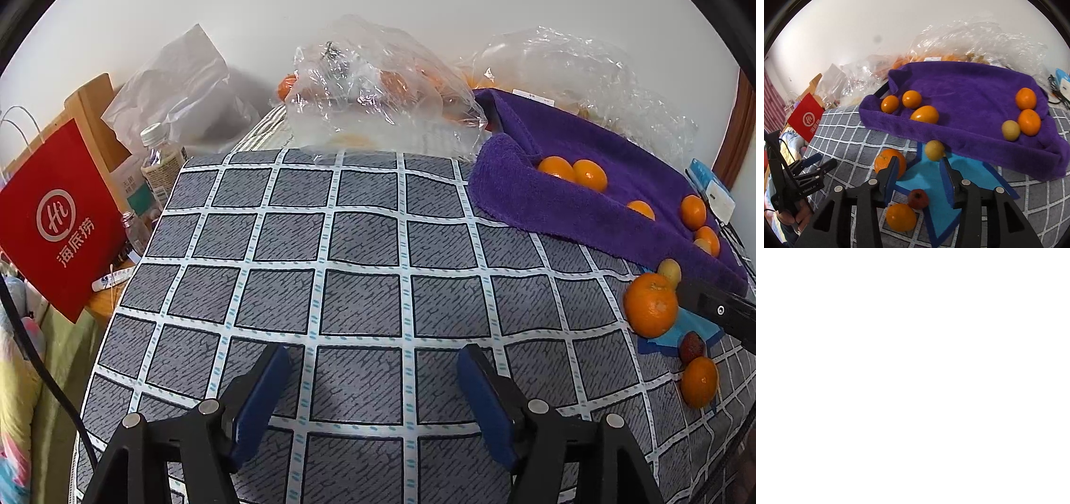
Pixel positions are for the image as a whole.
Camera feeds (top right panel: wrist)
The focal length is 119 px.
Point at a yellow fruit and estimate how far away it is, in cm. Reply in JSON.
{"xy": [933, 150], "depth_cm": 13.2}
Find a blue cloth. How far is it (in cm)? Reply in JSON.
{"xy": [971, 171], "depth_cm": 12.3}
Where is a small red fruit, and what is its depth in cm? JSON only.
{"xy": [918, 198], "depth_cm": 10.3}
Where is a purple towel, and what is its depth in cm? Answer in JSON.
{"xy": [974, 91], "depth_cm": 20.3}
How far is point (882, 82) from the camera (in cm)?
26.5
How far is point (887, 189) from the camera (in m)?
0.07
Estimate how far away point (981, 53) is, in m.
0.23
